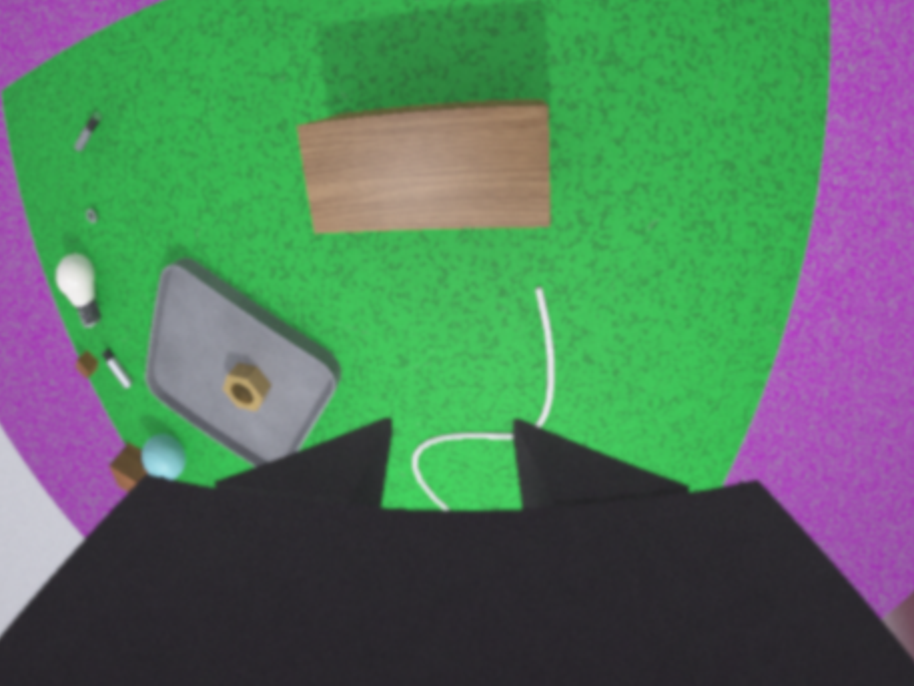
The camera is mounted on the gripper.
the nut near (x=251, y=380) offset from gripper (L/R):
left by 18 cm
the block near (x=429, y=167) offset from gripper (L/R):
left by 1 cm
the bulb offset from gripper (L/R):
left by 37 cm
the tray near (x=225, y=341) offset from gripper (L/R):
left by 21 cm
the battery near (x=89, y=131) offset from gripper (L/R):
left by 32 cm
pixel (x=506, y=325) offset from gripper (L/R):
right by 4 cm
pixel (x=235, y=51) from gripper fingertips:
28 cm
